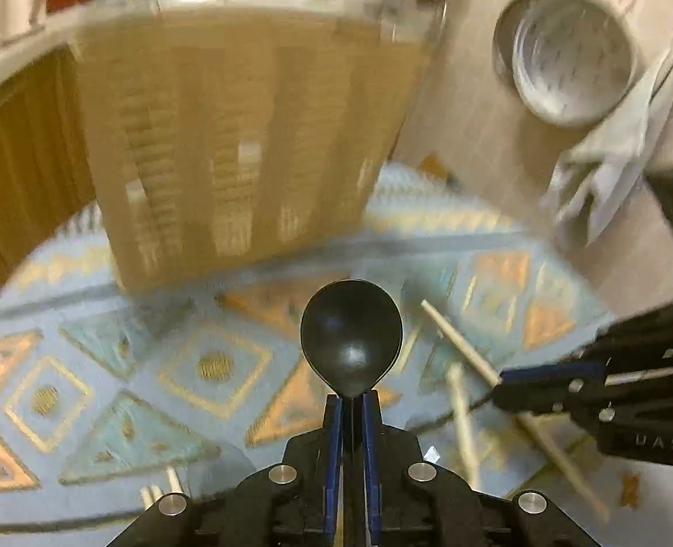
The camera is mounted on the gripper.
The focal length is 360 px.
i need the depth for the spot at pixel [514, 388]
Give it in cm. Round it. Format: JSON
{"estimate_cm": 16}
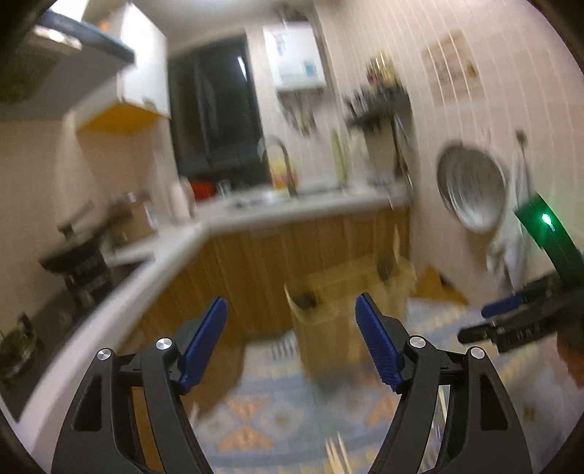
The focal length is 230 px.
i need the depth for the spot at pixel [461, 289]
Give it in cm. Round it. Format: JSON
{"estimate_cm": 72}
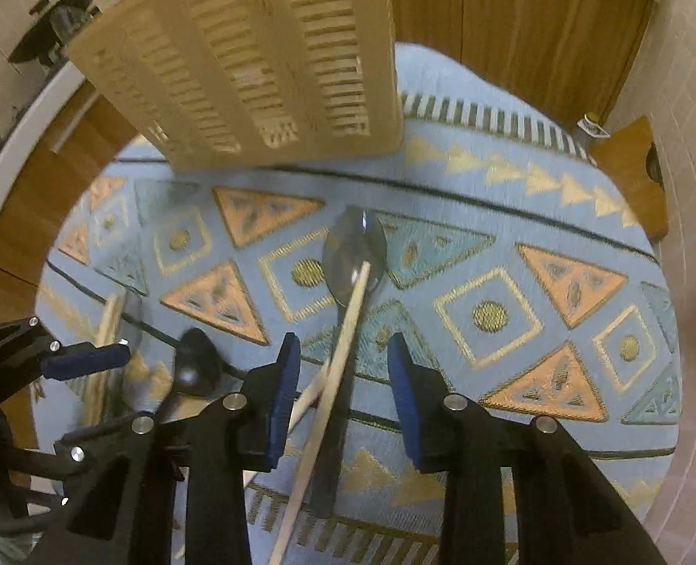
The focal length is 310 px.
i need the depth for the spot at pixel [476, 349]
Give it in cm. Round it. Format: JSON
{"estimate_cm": 15}
